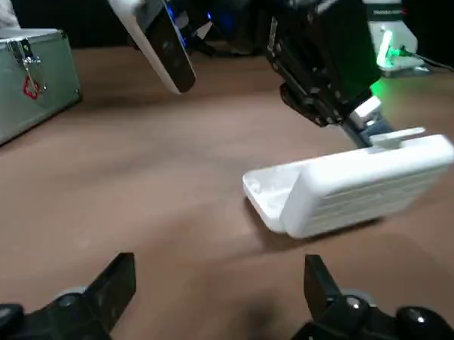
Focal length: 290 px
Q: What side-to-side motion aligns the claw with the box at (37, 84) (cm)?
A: 28.8 left
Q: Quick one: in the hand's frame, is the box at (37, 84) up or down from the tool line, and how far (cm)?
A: 13.1 up
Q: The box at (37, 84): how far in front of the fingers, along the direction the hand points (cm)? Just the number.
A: 28.0
